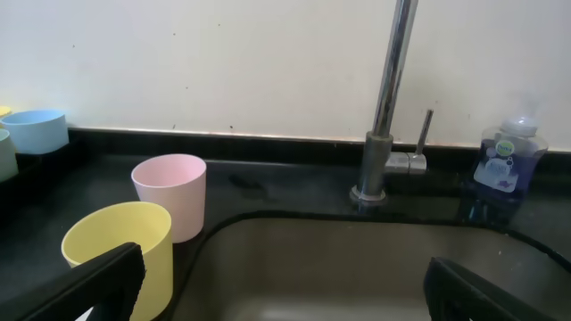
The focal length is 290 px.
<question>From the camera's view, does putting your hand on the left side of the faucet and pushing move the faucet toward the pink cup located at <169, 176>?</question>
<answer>No.</answer>
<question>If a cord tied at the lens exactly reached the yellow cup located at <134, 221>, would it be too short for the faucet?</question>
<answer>Yes.</answer>
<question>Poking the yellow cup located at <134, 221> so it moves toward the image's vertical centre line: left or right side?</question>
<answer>Left.</answer>
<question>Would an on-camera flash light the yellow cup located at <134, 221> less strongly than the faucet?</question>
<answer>No.</answer>
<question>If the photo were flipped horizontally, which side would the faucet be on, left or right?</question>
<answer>Left.</answer>
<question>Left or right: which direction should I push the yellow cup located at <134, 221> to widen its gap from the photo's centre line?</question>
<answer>Left.</answer>
